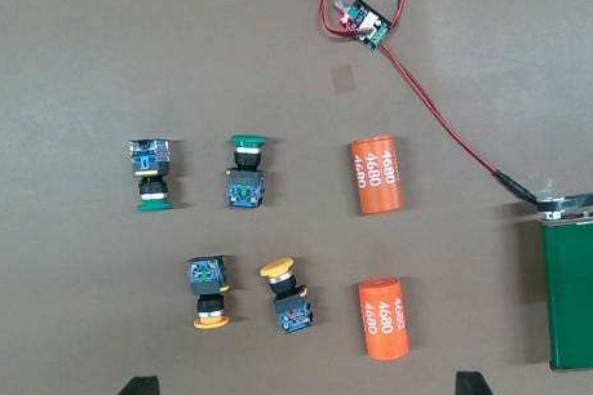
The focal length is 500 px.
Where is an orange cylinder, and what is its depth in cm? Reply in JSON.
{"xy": [377, 181], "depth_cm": 53.0}
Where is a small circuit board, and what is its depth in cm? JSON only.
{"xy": [359, 17], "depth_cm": 54.3}
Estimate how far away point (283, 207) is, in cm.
57.4
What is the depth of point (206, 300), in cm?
55.7
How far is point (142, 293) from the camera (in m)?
0.586
